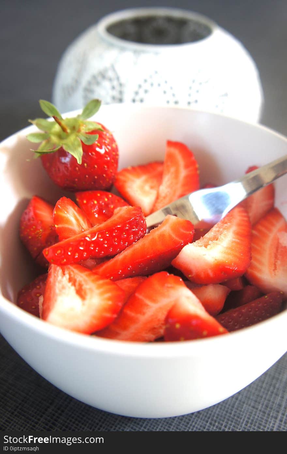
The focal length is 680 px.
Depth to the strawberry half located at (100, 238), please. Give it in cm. 24.3 centimeters
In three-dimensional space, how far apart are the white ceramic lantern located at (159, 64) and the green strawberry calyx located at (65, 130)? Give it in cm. 8.3 centimeters
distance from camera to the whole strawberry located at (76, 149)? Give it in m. 0.261 meters
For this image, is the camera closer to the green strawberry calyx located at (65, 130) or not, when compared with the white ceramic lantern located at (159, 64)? yes
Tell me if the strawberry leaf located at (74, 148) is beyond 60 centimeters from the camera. no
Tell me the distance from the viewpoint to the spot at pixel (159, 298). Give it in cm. 22.4 centimeters
